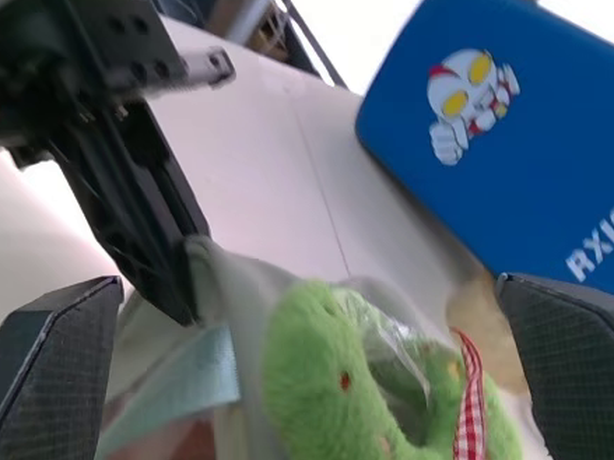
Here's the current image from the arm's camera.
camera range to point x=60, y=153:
16.7 centimeters
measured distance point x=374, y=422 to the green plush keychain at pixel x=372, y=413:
0.2 centimeters
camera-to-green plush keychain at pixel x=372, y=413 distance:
10.3 centimeters
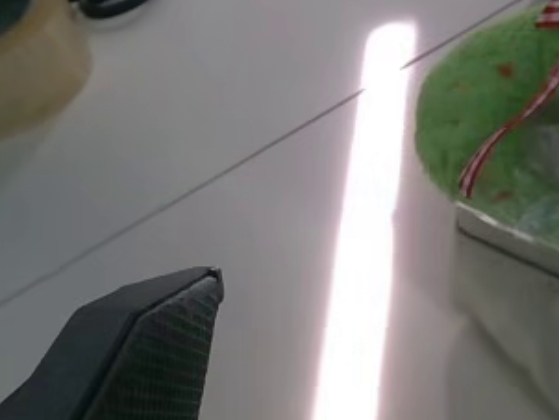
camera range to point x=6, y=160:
39.1 centimeters
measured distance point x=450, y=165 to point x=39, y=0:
29.9 centimeters
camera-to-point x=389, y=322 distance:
28.8 centimeters
